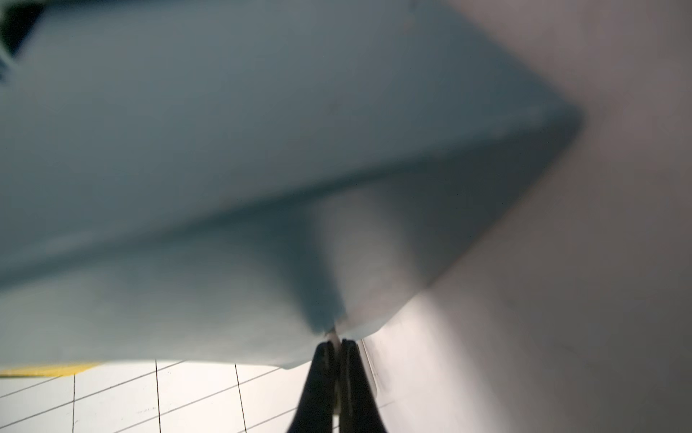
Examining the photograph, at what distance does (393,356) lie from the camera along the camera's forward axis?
170mm

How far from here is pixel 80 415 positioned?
515 mm

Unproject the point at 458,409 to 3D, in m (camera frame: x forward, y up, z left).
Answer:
(0.091, -0.068, -0.045)

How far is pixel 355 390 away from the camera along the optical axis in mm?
69

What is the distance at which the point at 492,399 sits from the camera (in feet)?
0.220

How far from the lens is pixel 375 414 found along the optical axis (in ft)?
0.202

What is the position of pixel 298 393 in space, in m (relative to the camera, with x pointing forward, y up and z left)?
(0.545, -0.370, 0.088)

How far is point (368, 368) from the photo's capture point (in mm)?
307

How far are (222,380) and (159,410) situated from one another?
0.136 meters

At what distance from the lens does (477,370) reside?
0.071 meters

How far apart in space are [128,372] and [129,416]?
8.1 cm

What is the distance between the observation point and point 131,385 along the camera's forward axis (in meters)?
0.536

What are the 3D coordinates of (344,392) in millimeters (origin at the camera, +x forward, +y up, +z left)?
(71, -48, -2)

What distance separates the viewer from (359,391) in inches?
2.70
